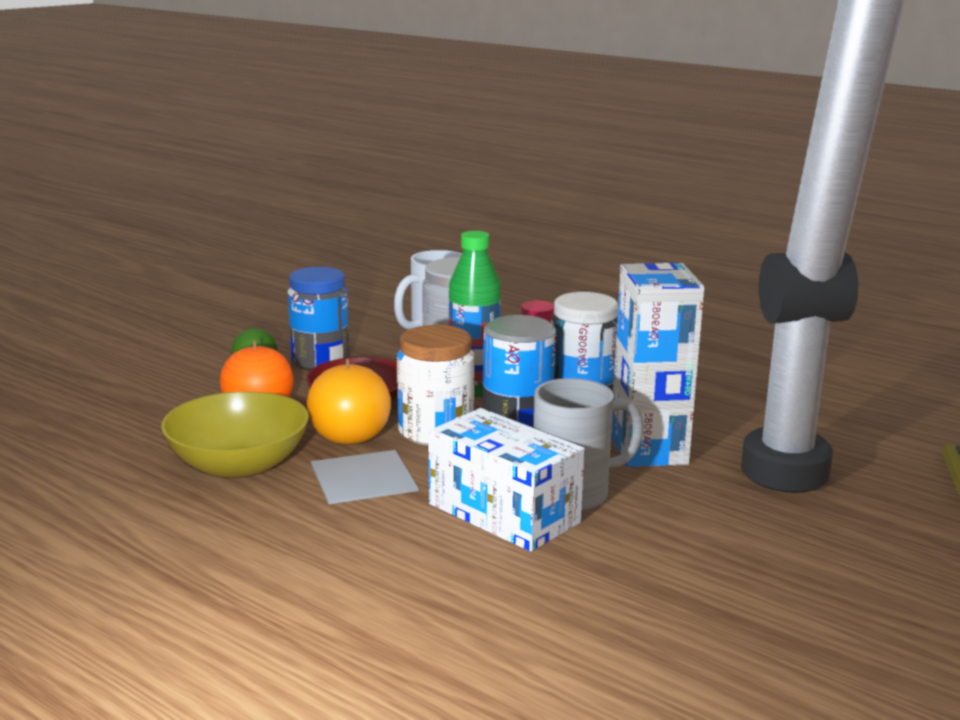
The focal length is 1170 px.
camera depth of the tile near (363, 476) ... 111.7 centimetres.
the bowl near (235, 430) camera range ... 118.4 centimetres.
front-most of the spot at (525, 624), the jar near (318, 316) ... The spot at (525, 624).
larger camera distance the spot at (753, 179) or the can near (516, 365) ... The spot at (753, 179).
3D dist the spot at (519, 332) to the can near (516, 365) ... 3.4 centimetres.
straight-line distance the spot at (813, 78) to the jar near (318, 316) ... 276.6 centimetres.
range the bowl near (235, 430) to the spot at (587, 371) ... 37.0 centimetres.
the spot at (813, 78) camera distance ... 366.8 centimetres.
